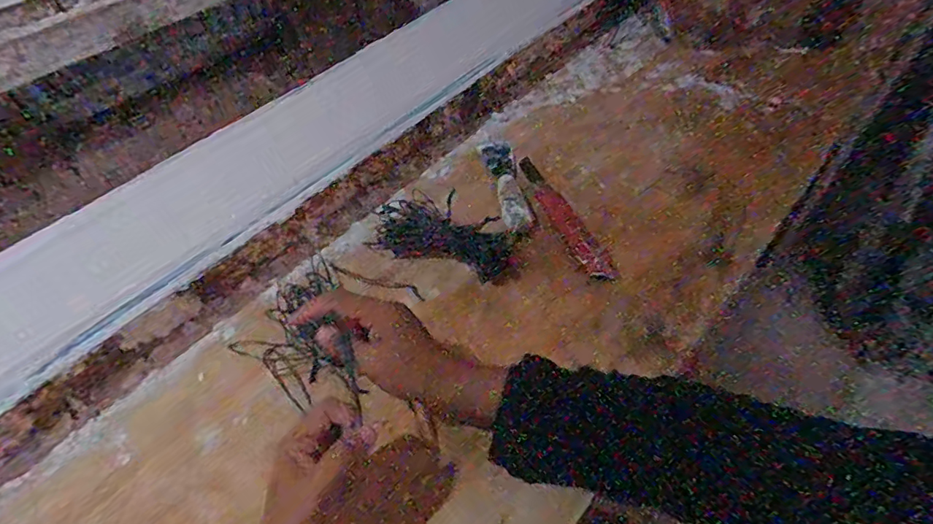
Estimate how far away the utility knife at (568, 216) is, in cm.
56.8
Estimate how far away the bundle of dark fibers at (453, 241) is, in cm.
54.9
